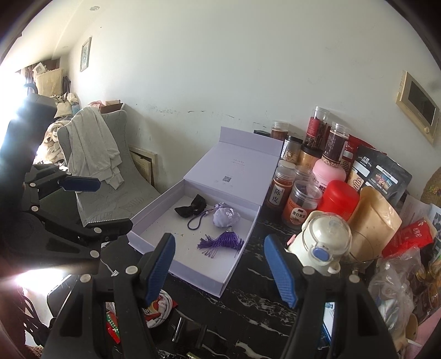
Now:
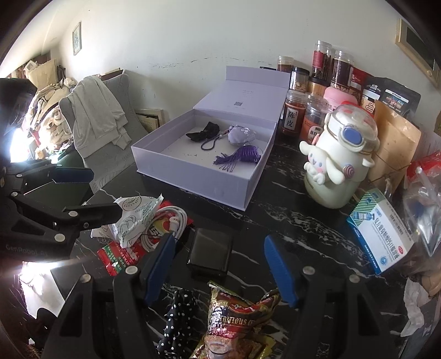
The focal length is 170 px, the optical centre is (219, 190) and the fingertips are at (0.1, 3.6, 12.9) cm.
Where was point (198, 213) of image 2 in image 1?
[181, 296]
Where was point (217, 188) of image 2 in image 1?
[197, 280]
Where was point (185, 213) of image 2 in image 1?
[171, 298]
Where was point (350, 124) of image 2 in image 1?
[322, 244]
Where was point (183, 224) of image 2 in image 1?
[169, 308]
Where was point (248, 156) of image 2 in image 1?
[229, 243]
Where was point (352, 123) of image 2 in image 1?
[324, 241]
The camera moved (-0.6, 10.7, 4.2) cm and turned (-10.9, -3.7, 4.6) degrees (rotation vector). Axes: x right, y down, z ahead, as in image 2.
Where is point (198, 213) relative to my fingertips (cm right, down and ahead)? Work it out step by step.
In image 1: (181, 296)
Lens distortion: too large to triangulate
Depth ≈ 24.7 cm
Right of the camera = (x - centre x) * depth / focal length = (198 - 219) * 24.7 / 170 = -3.1 cm
Down from the camera = (y - centre y) * depth / focal length = (213 - 190) * 24.7 / 170 = 3.3 cm
From the fingertips = (right, down, depth) - fingertips = (-3.1, 3.3, 24.7) - (0.1, 3.6, 12.9) = (-3.2, -0.3, 11.8) cm
If I closed now, would that point be between the fingertips? no
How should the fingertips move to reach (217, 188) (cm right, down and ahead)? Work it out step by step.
In image 1: (197, 280)
Lens distortion: too large to triangulate
Depth ≈ 24.4 cm
Right of the camera = (x - centre x) * depth / focal length = (217 - 219) * 24.4 / 170 = -0.3 cm
Down from the camera = (y - centre y) * depth / focal length = (188 - 190) * 24.4 / 170 = -0.3 cm
From the fingertips = (right, down, depth) - fingertips = (-0.3, -0.3, 24.4) - (0.1, 3.6, 12.9) = (-0.4, -3.9, 11.5) cm
If I closed now, would that point be between the fingertips? no
